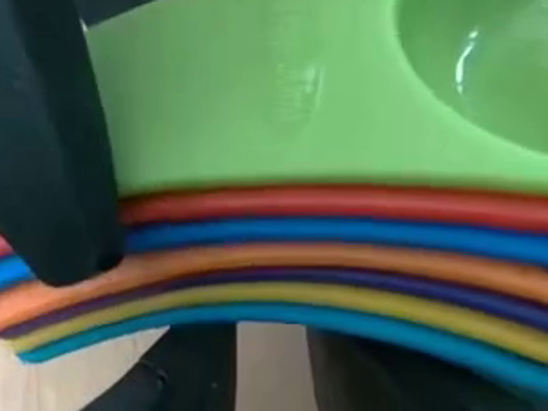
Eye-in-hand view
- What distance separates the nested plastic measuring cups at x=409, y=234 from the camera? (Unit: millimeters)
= 61
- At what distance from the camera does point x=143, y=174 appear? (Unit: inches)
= 2.6
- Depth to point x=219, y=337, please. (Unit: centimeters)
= 8.0
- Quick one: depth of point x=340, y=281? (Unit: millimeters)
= 68
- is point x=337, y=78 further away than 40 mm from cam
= yep
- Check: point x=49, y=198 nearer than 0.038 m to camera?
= nope
